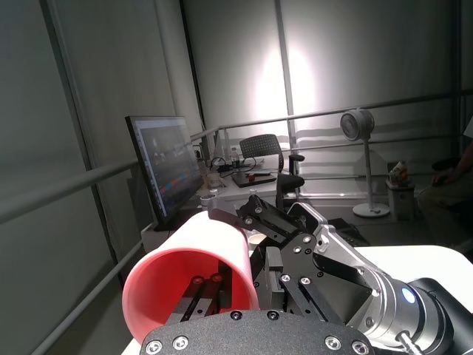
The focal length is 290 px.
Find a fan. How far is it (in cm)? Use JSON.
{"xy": [357, 122], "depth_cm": 233.8}
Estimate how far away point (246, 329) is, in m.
0.102
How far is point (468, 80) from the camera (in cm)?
242.0
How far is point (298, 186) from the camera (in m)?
2.741
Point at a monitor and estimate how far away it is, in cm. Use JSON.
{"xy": [161, 138], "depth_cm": 109.0}
